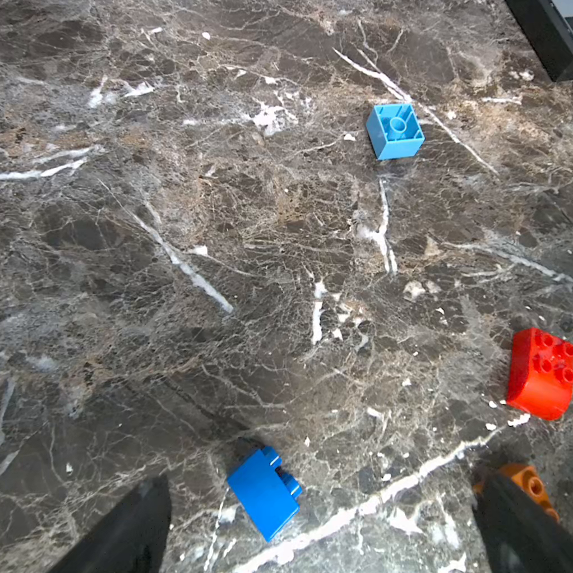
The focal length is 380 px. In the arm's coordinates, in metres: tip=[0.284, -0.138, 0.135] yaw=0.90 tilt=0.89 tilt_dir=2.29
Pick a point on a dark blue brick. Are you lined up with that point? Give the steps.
Dark blue brick: pixel (264, 493)
Going straight down, the gripper lands at: (276, 472)
Gap right in the image ~ -0.005 m
Gap up in the image ~ -0.008 m
Image right, in the arm's axes = (cos(yaw), sin(yaw)) = (cos(0.90), sin(0.90)) = (0.622, 0.783)
Image up, in the arm's axes = (-sin(yaw), cos(yaw)) = (-0.783, 0.622)
Move = gap right * image right + gap up * image up = -0.005 * (0.622, 0.783) + (-0.008) * (-0.783, 0.622) = (0.003, -0.009) m
New position = tip + move = (0.284, -0.138) + (0.003, -0.009) = (0.287, -0.147) m
Length of the move = sqrt(0.003**2 + (-0.009)**2) = 0.009 m
Lined up (within 0.02 m)? 0.009 < 0.02, so yes
